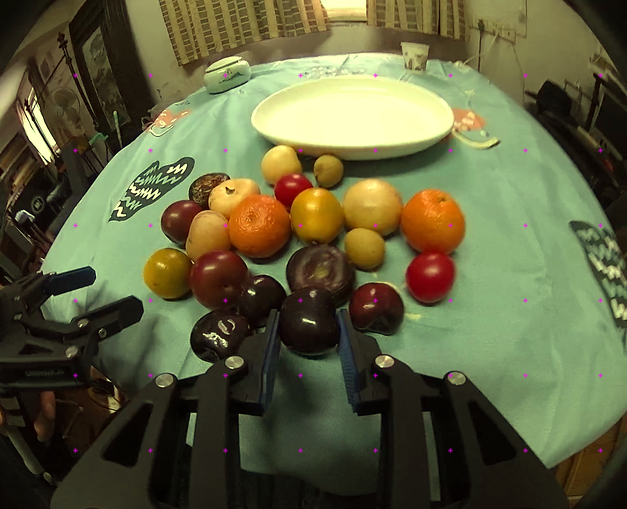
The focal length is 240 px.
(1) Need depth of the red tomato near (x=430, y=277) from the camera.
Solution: About 12.6 centimetres.
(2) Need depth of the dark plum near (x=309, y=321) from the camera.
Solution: About 10.4 centimetres.
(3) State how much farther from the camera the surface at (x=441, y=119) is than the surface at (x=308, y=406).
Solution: About 12.1 centimetres.
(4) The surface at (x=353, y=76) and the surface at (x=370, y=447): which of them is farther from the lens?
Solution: The surface at (x=353, y=76).
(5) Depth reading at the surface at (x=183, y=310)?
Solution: About 15.4 centimetres.
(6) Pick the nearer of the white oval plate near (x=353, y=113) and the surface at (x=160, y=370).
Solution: The surface at (x=160, y=370).
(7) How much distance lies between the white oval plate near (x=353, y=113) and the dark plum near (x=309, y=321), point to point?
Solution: About 29.4 centimetres.
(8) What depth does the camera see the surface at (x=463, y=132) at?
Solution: About 24.3 centimetres.
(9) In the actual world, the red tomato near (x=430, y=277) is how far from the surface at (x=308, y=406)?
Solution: About 9.9 centimetres.
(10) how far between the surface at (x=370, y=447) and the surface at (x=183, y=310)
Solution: About 15.0 centimetres.
